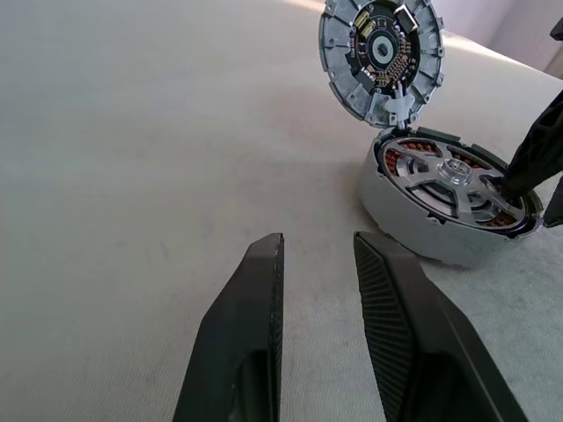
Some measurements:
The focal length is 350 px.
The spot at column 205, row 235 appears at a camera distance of 16.3 cm.
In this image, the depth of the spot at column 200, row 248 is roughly 15.7 cm.
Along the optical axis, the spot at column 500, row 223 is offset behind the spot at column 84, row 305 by 4.5 cm.
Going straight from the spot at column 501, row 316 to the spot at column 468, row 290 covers 1.8 cm.
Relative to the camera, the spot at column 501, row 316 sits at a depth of 16.7 cm.
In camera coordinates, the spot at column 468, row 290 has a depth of 17.6 cm.
